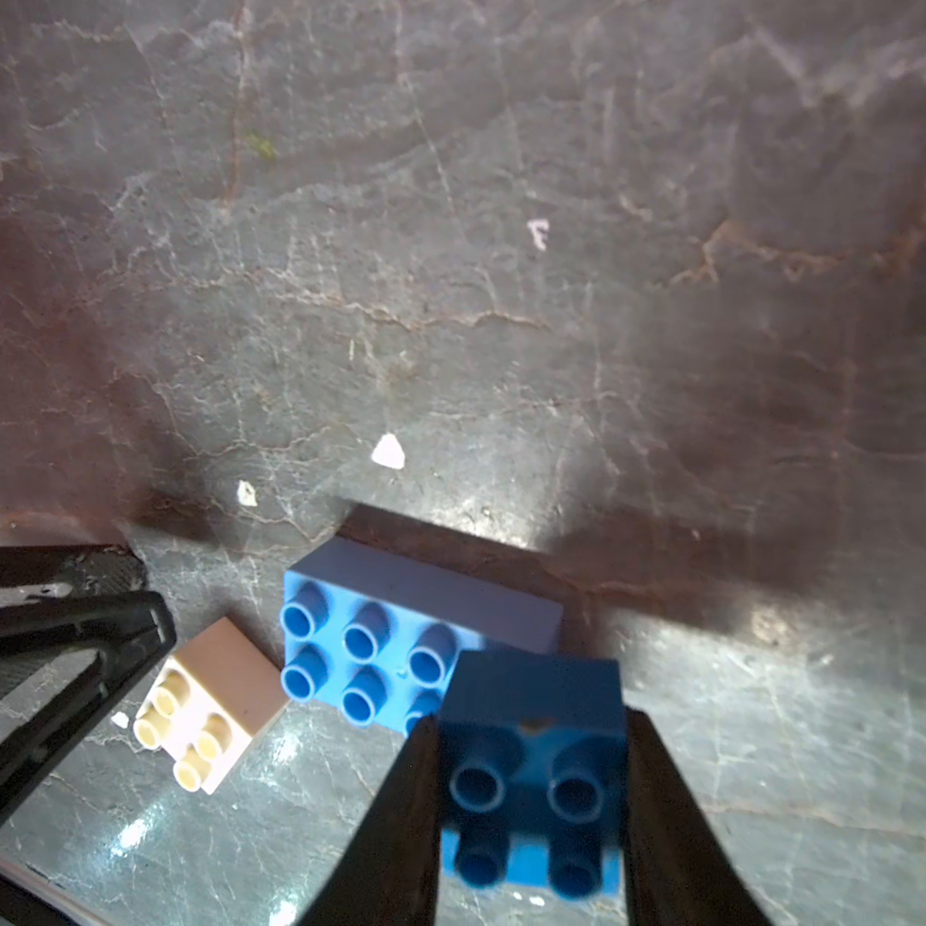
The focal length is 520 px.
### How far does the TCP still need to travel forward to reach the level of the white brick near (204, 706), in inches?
1.4 inches.

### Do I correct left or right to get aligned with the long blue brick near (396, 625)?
Left.

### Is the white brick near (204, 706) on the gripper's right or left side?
Left.

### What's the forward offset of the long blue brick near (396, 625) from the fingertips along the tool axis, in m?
0.026 metres.

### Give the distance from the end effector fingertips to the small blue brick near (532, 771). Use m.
0.008 metres.

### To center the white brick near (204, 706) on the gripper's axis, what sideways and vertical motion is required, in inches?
Left 3.4 inches / down 1.3 inches.

